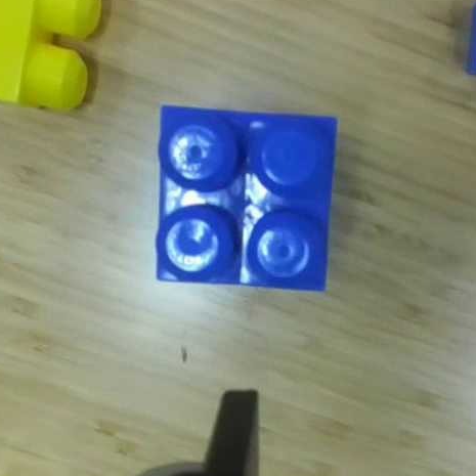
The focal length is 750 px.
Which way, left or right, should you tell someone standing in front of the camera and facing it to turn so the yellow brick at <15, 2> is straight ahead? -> Right.
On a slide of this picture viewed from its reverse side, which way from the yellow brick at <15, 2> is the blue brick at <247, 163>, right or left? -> Left.
